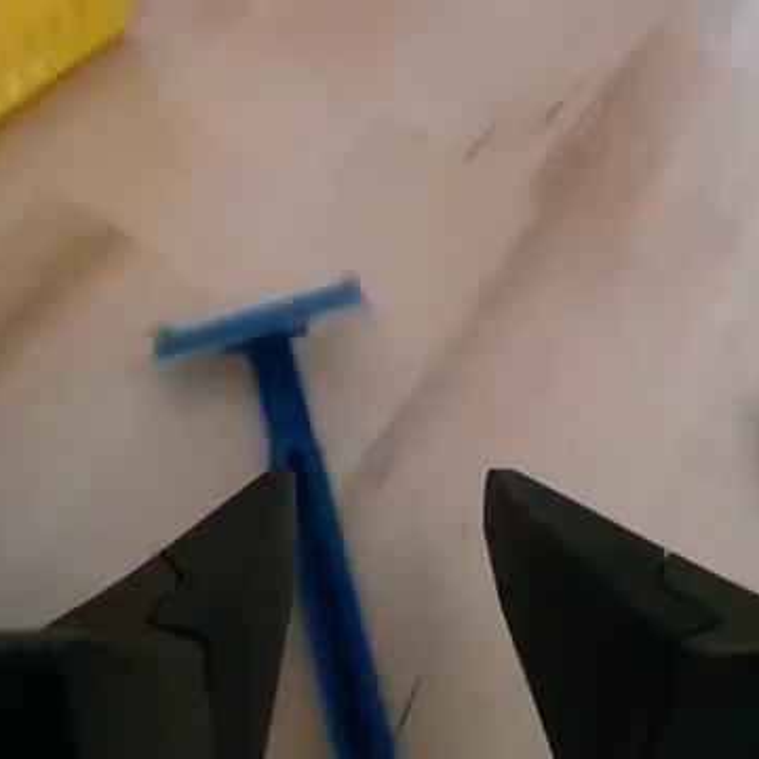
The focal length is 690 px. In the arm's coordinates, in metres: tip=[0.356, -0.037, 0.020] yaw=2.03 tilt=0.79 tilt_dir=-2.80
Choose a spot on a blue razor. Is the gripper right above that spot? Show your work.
Blue razor: pixel (283, 401)
Where the gripper would land: (367, 541)
Offset right in the image ≈ -0.018 m
Offset up in the image ≈ 0.027 m
Image right, in the arm's axes = (cos(yaw), sin(yaw)) = (cos(2.03), sin(2.03)) = (-0.443, 0.896)
Image up, in the arm's axes = (-sin(yaw), cos(yaw)) = (-0.896, -0.443)
Move = offset right × image right + offset up × image up = -0.018 × (-0.443, 0.896) + 0.027 × (-0.896, -0.443) = (-0.016, -0.028) m
Target = tip + move = (0.356, -0.037) + (-0.016, -0.028) = (0.340, -0.065) m
Length of the move = √((-0.016)² + (-0.028)²) = 0.032 m
Lined up (within 0.02 m)? 0.032 ≥ 0.02, so no
